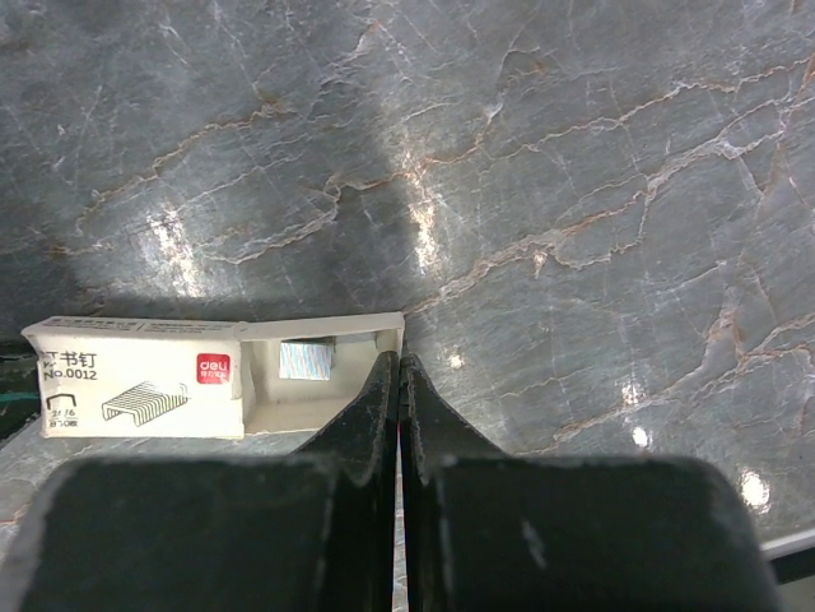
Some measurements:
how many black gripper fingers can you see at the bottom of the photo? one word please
two

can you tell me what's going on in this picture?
a black gripper is over a grey marbled surface, next to an open white deli staple box with a small strip of staples inside.

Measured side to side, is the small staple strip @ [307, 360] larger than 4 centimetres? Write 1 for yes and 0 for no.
0

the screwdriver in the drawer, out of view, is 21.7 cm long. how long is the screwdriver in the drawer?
21.7 cm

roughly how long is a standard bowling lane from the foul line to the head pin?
it's about 18.3 metres, or 60 feet.

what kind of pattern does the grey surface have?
marble-like veins

